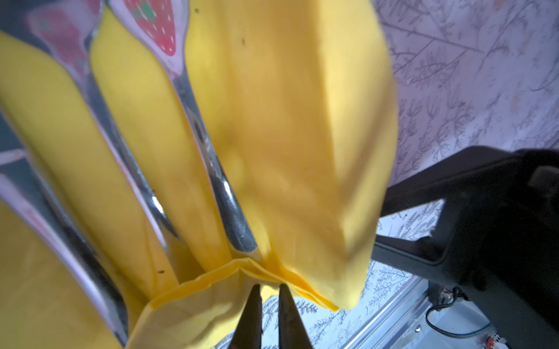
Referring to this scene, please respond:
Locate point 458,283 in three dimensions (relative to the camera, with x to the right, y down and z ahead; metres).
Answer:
(0.097, 0.049, 0.101)

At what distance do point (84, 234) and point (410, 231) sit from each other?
0.684 feet

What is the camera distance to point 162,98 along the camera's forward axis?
63 millimetres

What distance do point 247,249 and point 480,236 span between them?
0.351 feet

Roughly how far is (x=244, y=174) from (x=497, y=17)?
0.656 ft

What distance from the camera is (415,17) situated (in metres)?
0.10

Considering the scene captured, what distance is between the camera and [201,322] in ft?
0.27

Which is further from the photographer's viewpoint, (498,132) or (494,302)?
(498,132)

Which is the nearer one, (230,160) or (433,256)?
(230,160)

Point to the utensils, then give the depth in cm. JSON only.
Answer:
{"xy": [225, 193], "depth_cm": 7.9}

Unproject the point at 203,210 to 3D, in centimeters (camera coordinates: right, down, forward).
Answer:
(-2.8, 1.0, 7.9)

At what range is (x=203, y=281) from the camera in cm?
8.3

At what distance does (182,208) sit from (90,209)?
0.03 metres

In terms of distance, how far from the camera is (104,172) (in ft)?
0.20

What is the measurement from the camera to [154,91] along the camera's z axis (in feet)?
0.20

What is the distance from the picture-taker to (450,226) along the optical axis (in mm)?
90

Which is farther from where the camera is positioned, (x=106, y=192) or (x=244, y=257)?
(x=244, y=257)

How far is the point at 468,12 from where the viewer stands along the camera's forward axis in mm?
119
